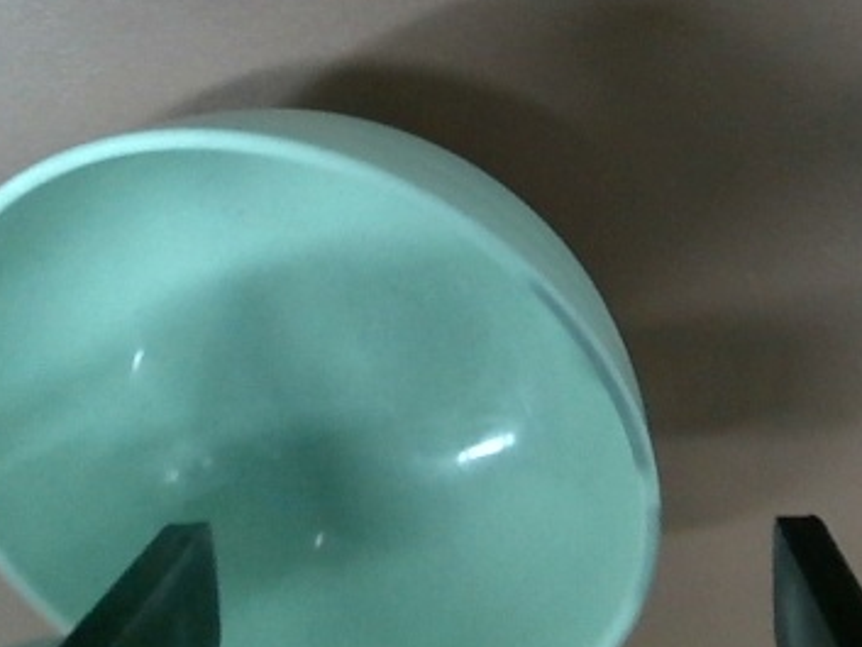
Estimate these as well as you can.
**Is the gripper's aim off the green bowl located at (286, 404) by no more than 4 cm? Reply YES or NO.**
NO

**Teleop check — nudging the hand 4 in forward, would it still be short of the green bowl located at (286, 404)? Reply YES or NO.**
NO

